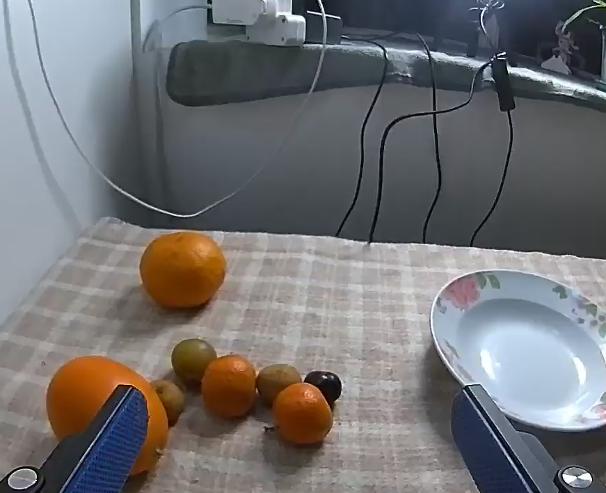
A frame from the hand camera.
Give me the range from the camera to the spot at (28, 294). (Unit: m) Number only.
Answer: 0.351
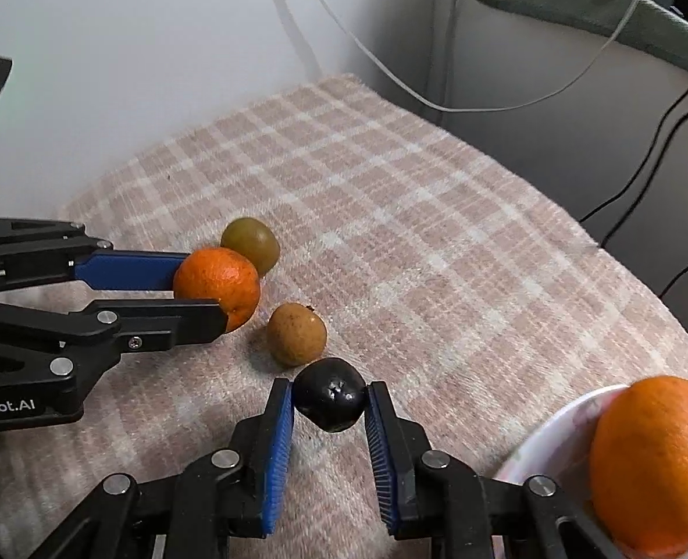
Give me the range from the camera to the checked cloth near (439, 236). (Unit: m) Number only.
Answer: 0.215
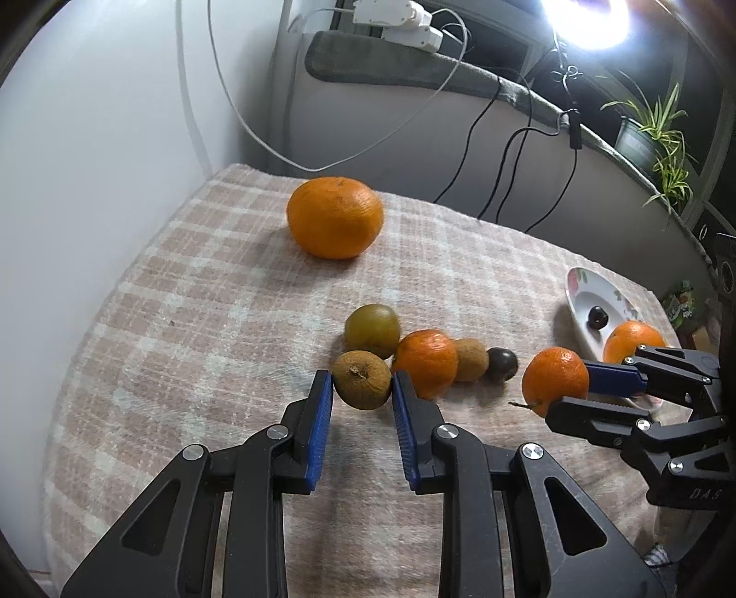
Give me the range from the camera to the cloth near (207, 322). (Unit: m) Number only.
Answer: 0.157
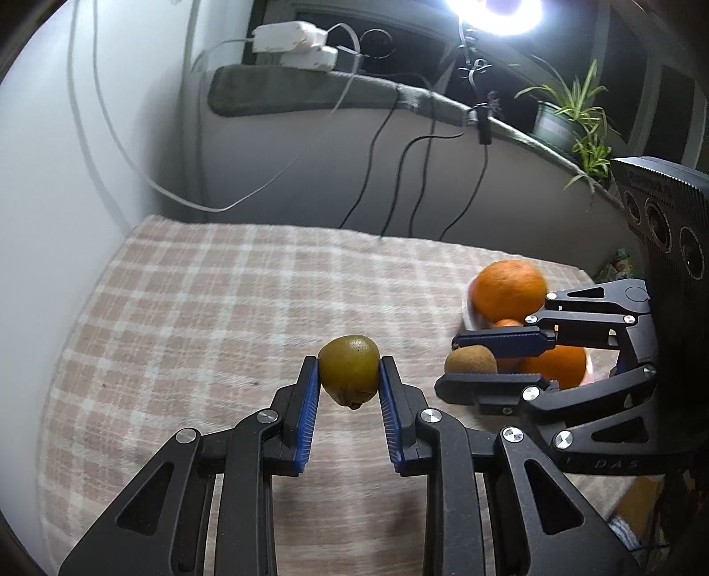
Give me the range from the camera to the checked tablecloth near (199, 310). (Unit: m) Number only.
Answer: 0.208
